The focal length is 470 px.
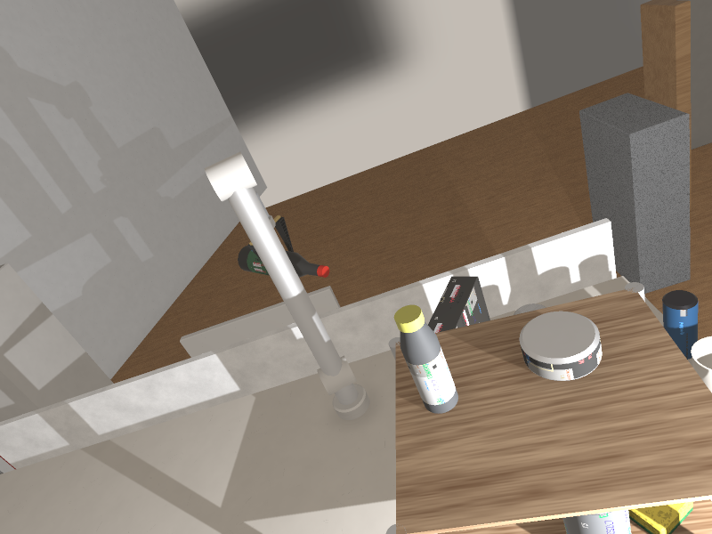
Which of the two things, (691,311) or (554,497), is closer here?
(554,497)

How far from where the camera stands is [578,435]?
46.9 centimetres

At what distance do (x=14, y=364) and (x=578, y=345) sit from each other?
165.0 centimetres

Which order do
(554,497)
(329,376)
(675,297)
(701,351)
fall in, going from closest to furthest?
1. (554,497)
2. (701,351)
3. (675,297)
4. (329,376)

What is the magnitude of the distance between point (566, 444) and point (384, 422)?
609 millimetres

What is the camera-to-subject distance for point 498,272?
1188 millimetres

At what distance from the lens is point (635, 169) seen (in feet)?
6.49

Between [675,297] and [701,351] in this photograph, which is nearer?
[701,351]

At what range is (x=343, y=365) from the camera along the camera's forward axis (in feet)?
3.38

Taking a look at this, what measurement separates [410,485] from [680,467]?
0.24m

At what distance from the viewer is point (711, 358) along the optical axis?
81.1cm

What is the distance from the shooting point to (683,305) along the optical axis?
0.84 metres

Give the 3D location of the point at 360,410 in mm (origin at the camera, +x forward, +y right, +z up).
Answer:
(1061, 9, -321)

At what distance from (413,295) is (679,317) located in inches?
22.18

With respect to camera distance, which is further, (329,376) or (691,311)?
(329,376)

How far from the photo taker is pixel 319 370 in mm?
1037

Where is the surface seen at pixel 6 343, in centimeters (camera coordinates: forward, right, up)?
(148.7, -109.4, -24.1)

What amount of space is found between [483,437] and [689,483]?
0.18 meters

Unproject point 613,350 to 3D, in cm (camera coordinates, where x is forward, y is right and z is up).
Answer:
(53.7, 29.2, -9.4)

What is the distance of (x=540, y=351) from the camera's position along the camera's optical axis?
1.732ft

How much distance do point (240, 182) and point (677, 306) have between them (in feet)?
2.61

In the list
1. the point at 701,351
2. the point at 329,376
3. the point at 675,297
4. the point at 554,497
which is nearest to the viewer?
the point at 554,497

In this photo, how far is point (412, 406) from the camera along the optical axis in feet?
1.88
